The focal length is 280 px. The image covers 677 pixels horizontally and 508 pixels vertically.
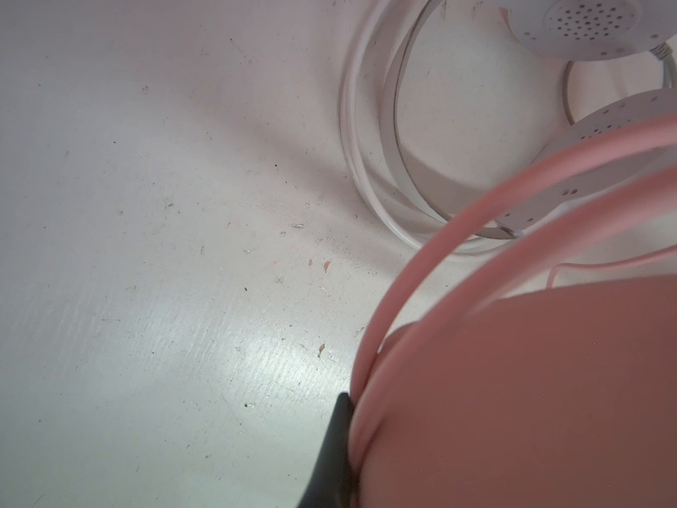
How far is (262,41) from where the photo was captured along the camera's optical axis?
0.18m

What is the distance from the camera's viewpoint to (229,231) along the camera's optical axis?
0.20 m

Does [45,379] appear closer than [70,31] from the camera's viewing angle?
No

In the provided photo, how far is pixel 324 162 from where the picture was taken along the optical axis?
0.20 meters

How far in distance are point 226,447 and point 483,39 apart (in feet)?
1.16

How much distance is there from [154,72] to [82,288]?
0.421 feet

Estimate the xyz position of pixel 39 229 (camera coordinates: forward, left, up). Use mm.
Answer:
(174, 170, 13)

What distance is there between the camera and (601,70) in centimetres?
24.0

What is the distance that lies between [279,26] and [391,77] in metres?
0.08

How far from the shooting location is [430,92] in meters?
0.21

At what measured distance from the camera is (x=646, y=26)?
6.32 inches

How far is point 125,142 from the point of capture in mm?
175

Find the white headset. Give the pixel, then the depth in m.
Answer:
[581,30], 0.179 m

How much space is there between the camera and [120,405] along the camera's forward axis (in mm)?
203

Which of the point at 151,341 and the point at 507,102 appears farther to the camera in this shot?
the point at 507,102

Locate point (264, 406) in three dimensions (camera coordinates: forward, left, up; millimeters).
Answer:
(227, 56, -111)

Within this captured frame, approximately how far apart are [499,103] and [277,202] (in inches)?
7.64

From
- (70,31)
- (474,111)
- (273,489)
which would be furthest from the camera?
(273,489)
